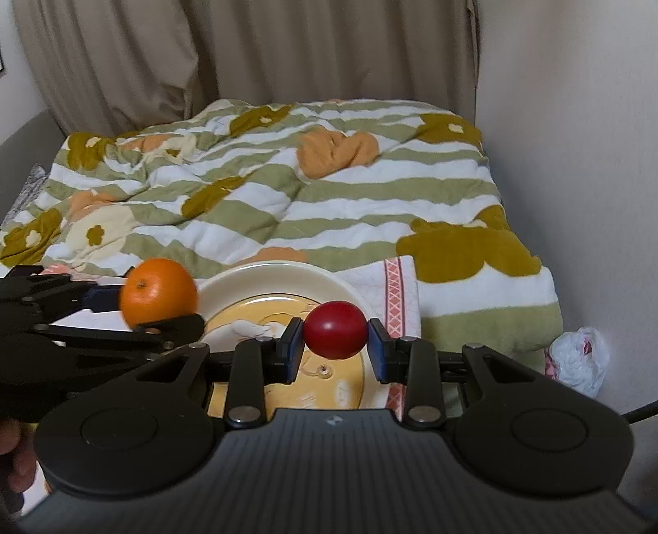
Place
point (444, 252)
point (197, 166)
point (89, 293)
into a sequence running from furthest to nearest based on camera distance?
point (197, 166) > point (444, 252) > point (89, 293)

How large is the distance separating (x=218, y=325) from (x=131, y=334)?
0.489ft

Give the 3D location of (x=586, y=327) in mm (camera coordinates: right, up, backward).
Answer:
(521, -153, -460)

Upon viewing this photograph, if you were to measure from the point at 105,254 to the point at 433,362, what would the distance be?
0.846 metres

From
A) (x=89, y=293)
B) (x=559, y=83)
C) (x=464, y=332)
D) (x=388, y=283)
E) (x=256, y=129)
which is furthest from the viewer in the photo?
(x=256, y=129)

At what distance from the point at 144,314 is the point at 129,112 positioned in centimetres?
144.6

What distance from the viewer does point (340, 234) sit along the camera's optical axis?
21.95 inches

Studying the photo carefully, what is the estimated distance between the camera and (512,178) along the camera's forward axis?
2.703 ft

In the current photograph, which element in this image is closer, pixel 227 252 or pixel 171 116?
pixel 227 252

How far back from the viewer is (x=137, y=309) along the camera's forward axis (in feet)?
0.515

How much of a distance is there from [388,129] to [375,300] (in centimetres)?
68.2

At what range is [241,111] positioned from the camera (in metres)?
1.078

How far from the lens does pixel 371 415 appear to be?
57mm

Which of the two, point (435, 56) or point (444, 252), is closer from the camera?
point (444, 252)

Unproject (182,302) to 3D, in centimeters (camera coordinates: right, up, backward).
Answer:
(-9.2, -3.1, -17.2)

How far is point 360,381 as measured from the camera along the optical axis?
8.81 inches

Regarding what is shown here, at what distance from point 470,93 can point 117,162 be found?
134.8 centimetres

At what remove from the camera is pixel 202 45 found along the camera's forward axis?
0.977 m

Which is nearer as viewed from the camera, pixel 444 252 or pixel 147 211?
pixel 444 252

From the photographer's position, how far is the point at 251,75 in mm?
1140

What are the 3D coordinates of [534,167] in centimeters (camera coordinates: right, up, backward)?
(54.3, 23.0, -67.8)

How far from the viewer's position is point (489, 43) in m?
0.754

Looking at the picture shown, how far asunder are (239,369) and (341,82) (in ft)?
4.275
